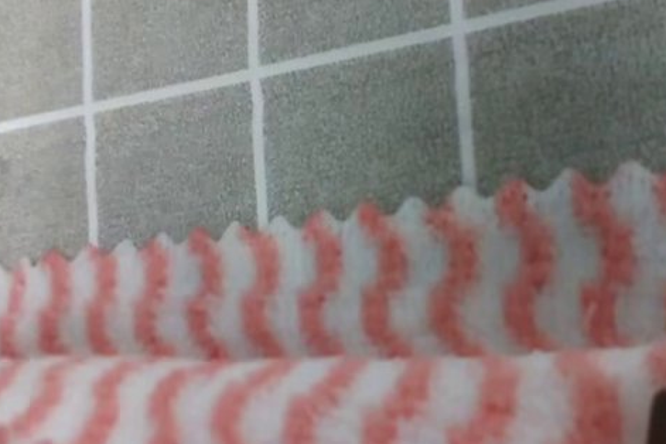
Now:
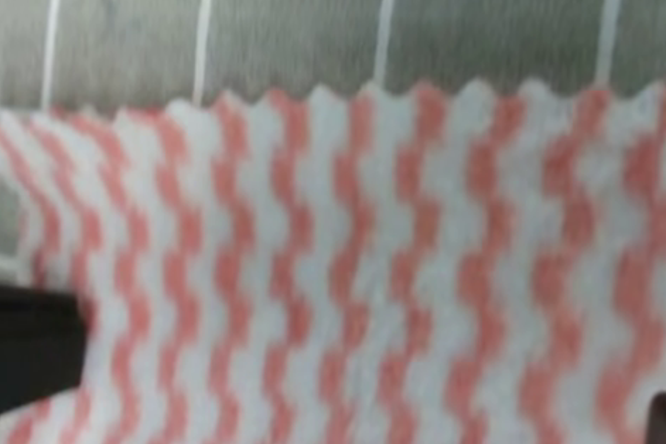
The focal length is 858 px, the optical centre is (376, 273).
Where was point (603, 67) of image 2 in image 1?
[461, 137]
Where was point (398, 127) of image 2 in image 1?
[284, 229]
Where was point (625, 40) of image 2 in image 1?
[476, 108]
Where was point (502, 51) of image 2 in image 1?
[368, 140]
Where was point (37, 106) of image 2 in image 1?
out of view
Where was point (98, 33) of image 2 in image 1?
out of view
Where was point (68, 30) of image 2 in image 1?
out of view
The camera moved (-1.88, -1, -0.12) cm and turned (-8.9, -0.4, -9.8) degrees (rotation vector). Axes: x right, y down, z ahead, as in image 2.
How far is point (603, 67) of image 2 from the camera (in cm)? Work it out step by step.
Match in image 1: (461, 137)
Lens distortion: small
Without the rotation = (461, 137) rotated by (8.9, 0.4, 9.8) degrees = (505, 14)
Parallax in x = 505 - 603 = -98 px
Pixels from centre = 505 - 376 = 129 px
Depth = (focal length · move right - pixels from centre · move ahead) / parallax = (858 · (-1.88) - 129 · (-0.12)) / (-98) = (-1613.04 - (-15.48)) / (-98) = -1597.56 / (-98) = 16.3 cm
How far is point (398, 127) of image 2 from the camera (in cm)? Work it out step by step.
Match in image 1: (284, 229)
Lens distortion: small
Without the rotation = (284, 229) rotated by (8.9, 0.4, 9.8) degrees = (309, 79)
Parallax in x = 309 - 398 = -89 px
Pixels from centre = 309 - 376 = -67 px
Depth = (focal length · move right - pixels from centre · move ahead) / parallax = (858 · (-1.88) - (-67) · (-0.12)) / (-89) = (-1613.04 - 8.04) / (-89) = -1621.08 / (-89) = 18.2 cm
